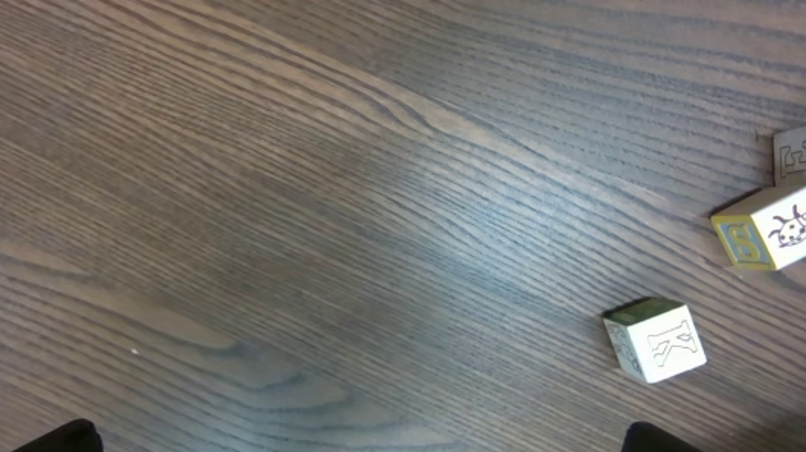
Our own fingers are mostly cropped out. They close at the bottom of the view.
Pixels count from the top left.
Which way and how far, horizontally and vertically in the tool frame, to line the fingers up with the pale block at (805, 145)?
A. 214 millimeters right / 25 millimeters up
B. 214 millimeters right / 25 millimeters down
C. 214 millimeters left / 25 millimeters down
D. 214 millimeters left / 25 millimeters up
A. 214 millimeters right / 25 millimeters up
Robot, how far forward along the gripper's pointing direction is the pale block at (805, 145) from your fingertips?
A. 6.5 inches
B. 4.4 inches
A. 6.5 inches
